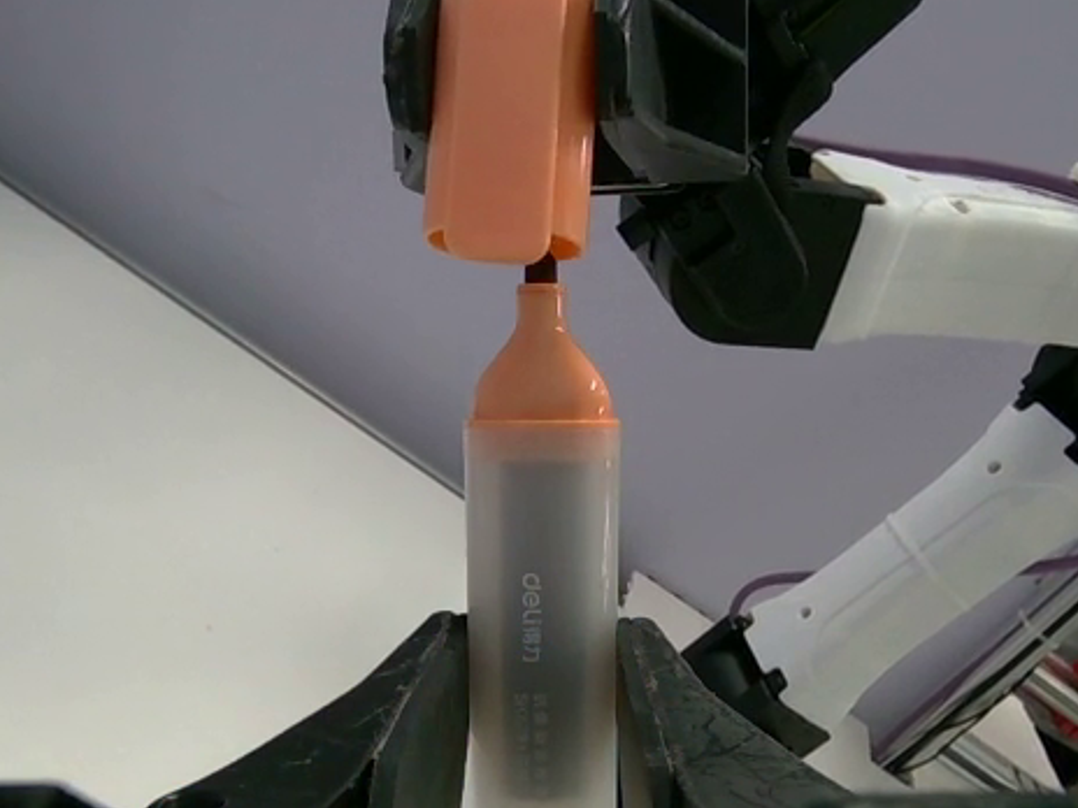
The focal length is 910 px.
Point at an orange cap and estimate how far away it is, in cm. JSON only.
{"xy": [512, 91], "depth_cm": 12.6}
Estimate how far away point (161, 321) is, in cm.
69.2
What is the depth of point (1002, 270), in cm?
34.2
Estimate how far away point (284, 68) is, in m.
0.70
